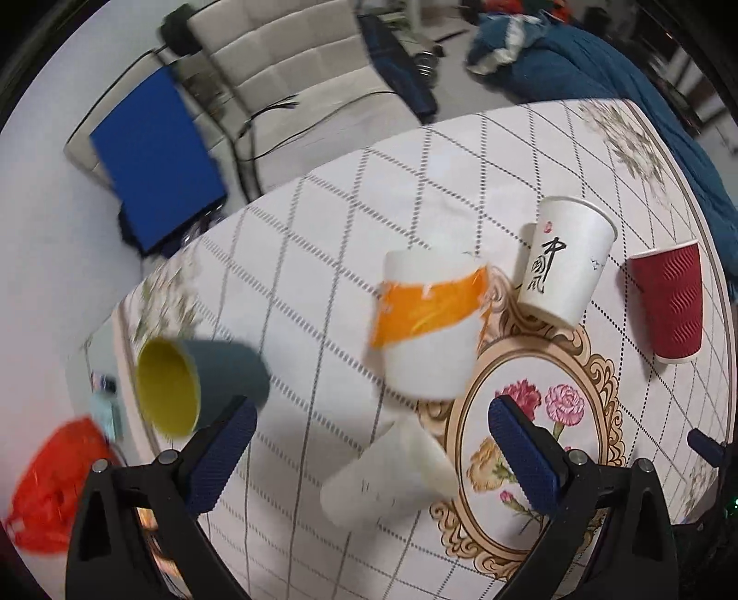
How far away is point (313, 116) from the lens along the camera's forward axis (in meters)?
0.638

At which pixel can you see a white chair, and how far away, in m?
(295, 79), 0.612 m

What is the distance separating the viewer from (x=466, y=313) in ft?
0.582

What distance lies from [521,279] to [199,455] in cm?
26.8

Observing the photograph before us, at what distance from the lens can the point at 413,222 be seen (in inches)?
10.11

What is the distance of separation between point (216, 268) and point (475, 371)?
0.291m

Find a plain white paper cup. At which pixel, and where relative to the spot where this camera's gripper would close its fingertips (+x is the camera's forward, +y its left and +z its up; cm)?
(388, 476), offset (4.9, -1.2, -8.3)

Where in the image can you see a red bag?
[51,485]

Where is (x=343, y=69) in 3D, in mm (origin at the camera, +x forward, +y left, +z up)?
(629, 86, 747)

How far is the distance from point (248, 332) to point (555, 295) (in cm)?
28.1

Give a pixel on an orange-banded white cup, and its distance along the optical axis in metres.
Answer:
(429, 323), 0.178 metres

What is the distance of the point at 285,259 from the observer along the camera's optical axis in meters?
0.272

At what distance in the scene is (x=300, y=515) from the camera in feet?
0.799

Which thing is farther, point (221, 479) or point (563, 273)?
point (563, 273)

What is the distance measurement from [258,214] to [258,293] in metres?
0.089

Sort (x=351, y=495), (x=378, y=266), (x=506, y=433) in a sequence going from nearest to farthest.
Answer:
(x=506, y=433) < (x=351, y=495) < (x=378, y=266)

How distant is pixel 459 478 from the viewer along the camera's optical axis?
0.741 feet

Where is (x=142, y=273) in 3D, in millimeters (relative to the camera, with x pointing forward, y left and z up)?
(648, 697, 118)

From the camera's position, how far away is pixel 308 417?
253 mm

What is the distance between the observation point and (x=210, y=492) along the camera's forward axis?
68mm

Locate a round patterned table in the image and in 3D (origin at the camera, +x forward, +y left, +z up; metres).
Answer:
(323,259), at (0.266, 0.046, 0.051)
